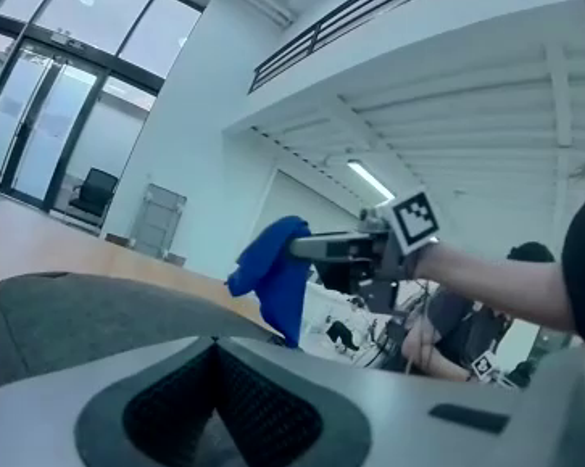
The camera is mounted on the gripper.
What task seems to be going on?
handling a cloth with a gripper
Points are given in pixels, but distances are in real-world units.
distance from the point at (58, 298) to the point at (128, 232)?
It comes to 364 centimeters.
Give me the difference in range between the point at (255, 7) and the spot located at (271, 271), the first being farther.
Close to 309 centimeters.
The spot located at (95, 314) and the point at (52, 15): which of them is farther from the lens?
The point at (52, 15) is the farther one.
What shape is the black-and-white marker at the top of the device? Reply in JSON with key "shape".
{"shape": "square"}
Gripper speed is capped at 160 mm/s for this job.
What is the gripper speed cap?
160 mm/s
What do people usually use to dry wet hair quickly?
a hair dryer
I need to know which is nearer the camera, the point at (128, 232) or the point at (392, 208).
The point at (392, 208), it seems.
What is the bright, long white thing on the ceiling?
a light fixture
